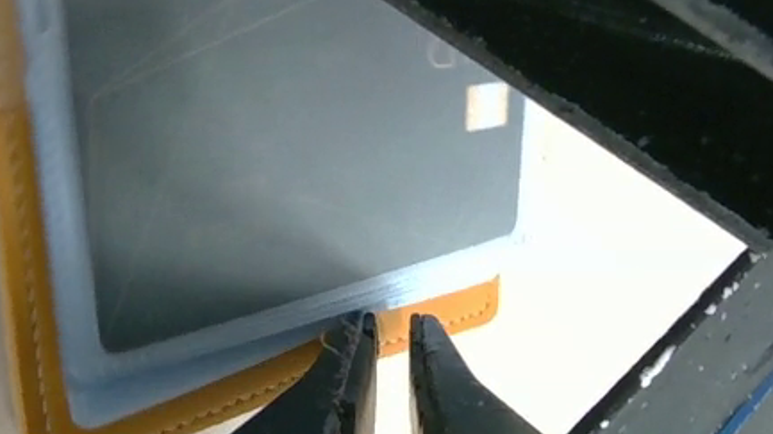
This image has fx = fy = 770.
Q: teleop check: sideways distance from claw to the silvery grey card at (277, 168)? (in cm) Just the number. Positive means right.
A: -1.8
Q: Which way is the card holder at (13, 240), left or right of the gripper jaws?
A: left
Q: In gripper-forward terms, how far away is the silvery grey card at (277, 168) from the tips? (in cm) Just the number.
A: 0.7
